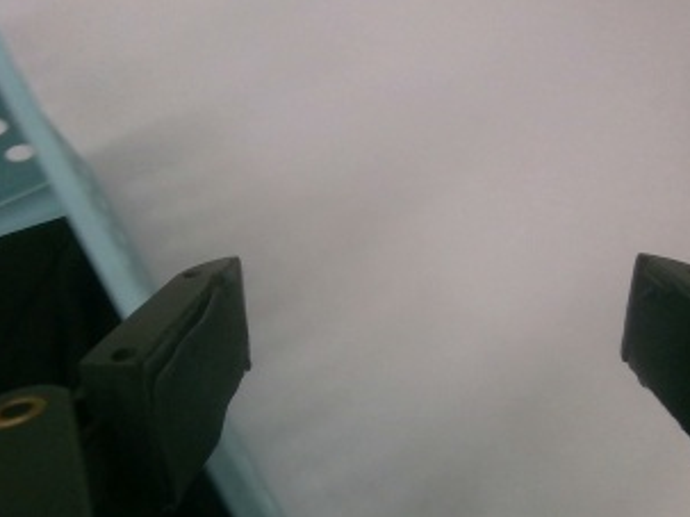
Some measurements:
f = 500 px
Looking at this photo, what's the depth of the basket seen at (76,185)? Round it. I'd say 0.12m.
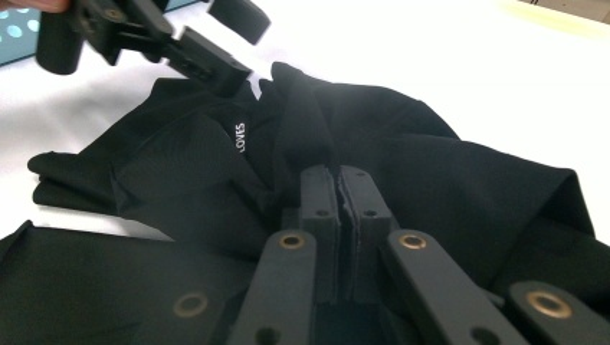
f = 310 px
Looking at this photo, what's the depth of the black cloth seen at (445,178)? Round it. I'd say 0.14m.
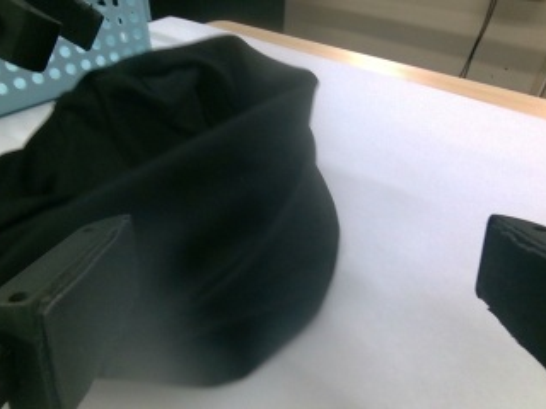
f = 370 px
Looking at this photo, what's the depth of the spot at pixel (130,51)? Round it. I'd say 0.37m.
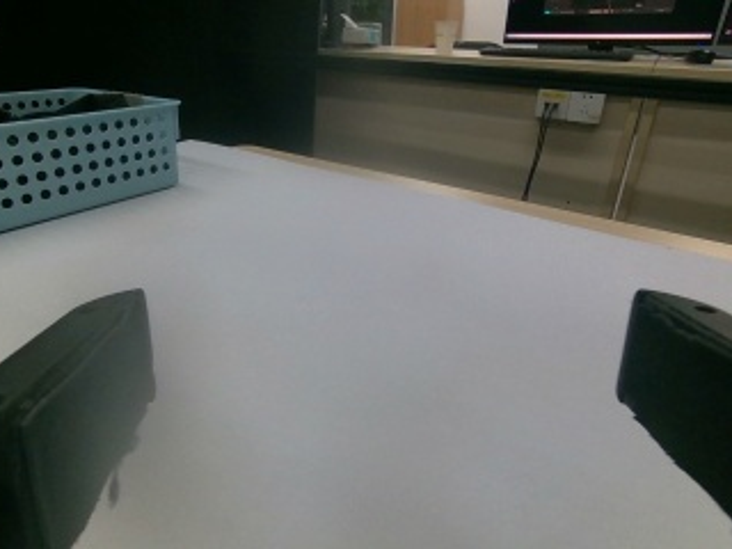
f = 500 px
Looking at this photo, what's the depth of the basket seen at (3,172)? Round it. I'd say 0.36m.
